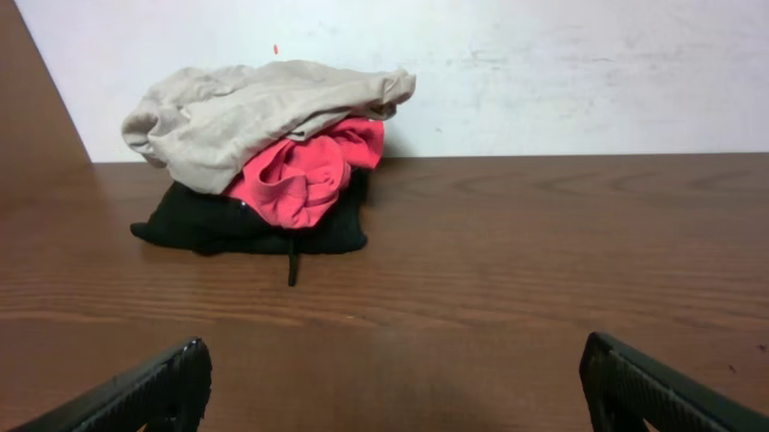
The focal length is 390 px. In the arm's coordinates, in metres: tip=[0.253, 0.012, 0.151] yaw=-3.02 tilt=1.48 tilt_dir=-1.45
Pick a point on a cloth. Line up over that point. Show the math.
Cloth: at (292, 180)
Where the gripper would land: below the picture
Offset right in the picture ≈ -0.086 m
Offset up in the picture ≈ 0.248 m
Picture right, in the arm's axes = (cos(yaw), sin(yaw)) = (cos(-3.02), sin(-3.02)) = (-0.993, -0.121)
Picture up, in the arm's axes = (-sin(yaw), cos(yaw)) = (0.121, -0.993)
Move = offset right × picture right + offset up × picture up = -0.086 × (-0.993, -0.121) + 0.248 × (0.121, -0.993) = (0.115, -0.236) m
Goal = tip + move = (0.253, 0.012) + (0.115, -0.236) = (0.368, -0.224) m
Distance to move = √(0.115² + (-0.236)²) = 0.263 m
Lined up to begin with (within 0.02 m)? 0.263 ≥ 0.02, so no
